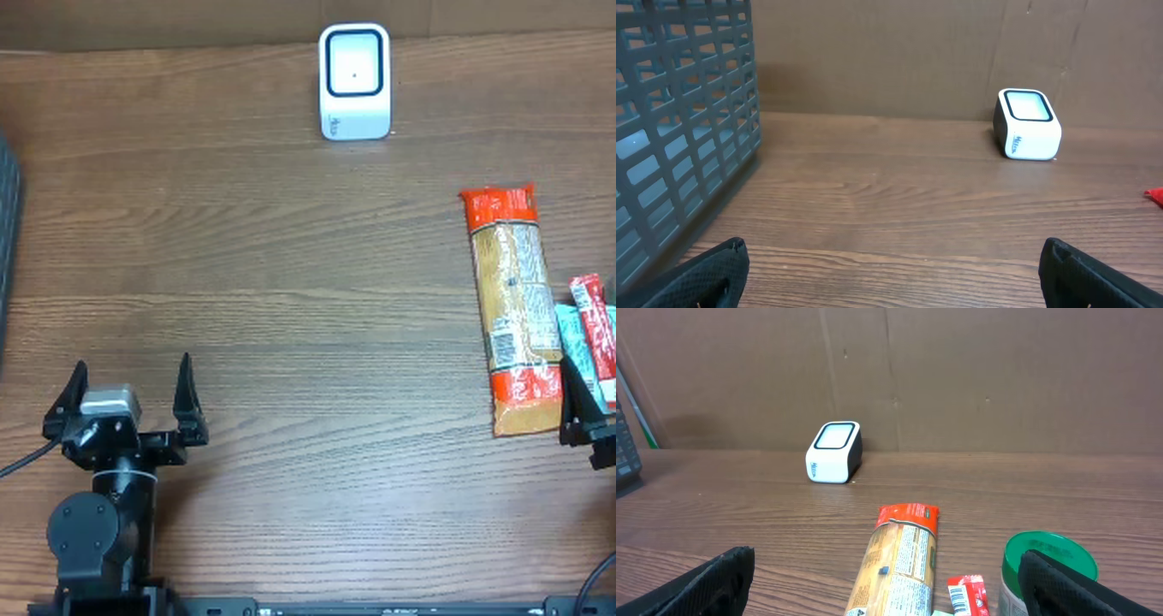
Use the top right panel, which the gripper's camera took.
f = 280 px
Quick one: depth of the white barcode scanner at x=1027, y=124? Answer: 453 millimeters
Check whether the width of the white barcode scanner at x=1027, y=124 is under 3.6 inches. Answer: no
